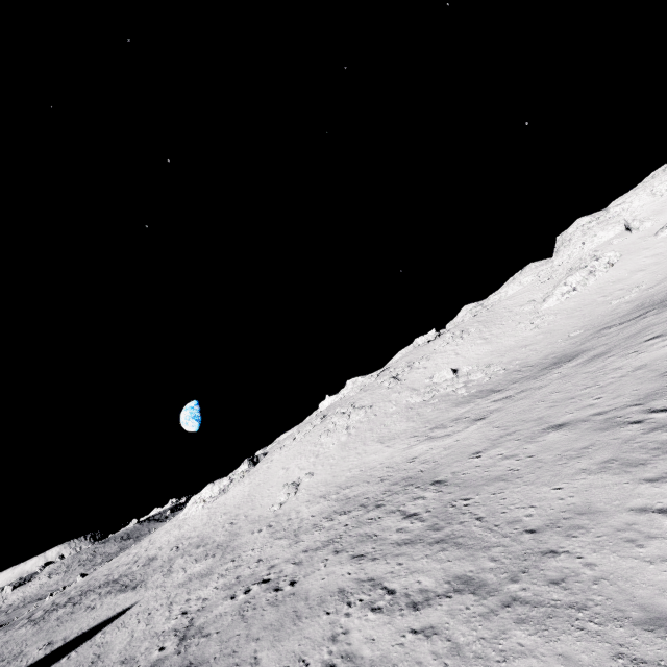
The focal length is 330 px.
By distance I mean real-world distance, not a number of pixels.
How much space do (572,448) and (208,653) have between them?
17.2 metres

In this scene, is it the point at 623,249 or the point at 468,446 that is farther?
the point at 623,249

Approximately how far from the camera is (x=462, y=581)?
10.2 metres

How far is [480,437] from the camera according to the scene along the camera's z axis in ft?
68.3

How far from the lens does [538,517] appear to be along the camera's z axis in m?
11.2

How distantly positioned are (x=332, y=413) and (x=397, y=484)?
30.1 meters

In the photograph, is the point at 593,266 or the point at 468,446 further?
the point at 593,266

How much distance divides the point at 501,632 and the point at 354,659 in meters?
4.20

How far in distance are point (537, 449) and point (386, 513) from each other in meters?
8.17

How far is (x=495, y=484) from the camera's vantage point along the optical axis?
1455 centimetres

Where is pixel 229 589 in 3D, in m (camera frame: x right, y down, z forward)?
(-6.21, 15.32, 19.97)

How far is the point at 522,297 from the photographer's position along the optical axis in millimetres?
53062

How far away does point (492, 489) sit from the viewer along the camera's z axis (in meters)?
14.3

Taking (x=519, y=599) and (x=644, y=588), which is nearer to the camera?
(x=644, y=588)

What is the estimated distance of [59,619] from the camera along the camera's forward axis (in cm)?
3092

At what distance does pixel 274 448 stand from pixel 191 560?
2456cm

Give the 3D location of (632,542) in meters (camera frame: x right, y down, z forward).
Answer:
(7.69, 5.38, 8.59)

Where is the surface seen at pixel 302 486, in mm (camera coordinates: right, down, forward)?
(-3100, 15394, 33625)

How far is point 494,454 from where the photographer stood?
1733 centimetres

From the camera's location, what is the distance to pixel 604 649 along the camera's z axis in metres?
6.62

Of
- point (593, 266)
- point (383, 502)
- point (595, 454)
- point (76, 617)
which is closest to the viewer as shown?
point (595, 454)

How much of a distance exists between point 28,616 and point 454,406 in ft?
192

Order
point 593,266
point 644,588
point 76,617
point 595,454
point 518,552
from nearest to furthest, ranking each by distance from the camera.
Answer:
1. point 644,588
2. point 518,552
3. point 595,454
4. point 76,617
5. point 593,266
